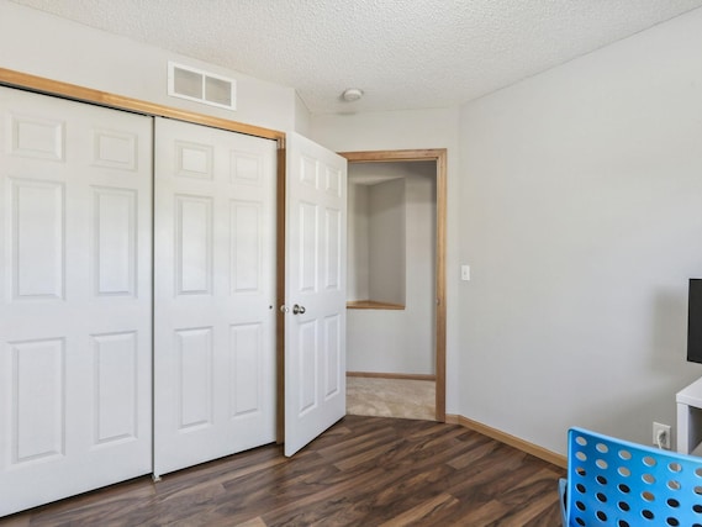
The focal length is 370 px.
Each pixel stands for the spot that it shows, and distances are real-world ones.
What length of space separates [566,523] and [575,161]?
1.95m

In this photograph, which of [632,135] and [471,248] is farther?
[471,248]

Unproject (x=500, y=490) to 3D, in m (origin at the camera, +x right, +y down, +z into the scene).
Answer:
(0.81, 1.22, 2.00)

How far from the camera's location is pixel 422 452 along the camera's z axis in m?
2.42

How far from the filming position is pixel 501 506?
6.11 ft

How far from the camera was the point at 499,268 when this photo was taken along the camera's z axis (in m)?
2.62

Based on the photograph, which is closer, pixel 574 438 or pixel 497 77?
pixel 574 438

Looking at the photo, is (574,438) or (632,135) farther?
(632,135)

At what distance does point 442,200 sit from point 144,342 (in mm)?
2249

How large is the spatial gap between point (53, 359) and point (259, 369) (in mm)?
1078

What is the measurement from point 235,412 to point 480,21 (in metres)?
2.60

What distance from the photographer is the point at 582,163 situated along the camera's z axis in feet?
7.08

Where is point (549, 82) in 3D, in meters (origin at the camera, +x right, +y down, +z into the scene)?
(1.24, -1.13, 2.31)

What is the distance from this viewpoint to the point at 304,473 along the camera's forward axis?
2178mm

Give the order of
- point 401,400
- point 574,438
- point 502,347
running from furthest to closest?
point 401,400 → point 502,347 → point 574,438

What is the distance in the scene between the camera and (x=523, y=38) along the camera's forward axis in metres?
1.99

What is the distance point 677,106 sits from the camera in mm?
1792

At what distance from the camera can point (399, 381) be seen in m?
3.96

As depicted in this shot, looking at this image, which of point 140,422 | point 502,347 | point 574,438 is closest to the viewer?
point 574,438

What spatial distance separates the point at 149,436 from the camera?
6.94 feet

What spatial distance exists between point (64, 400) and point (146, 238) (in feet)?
2.96

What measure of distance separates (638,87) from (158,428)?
319 centimetres

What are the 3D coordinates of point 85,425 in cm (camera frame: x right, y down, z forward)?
(-137, 83, 195)
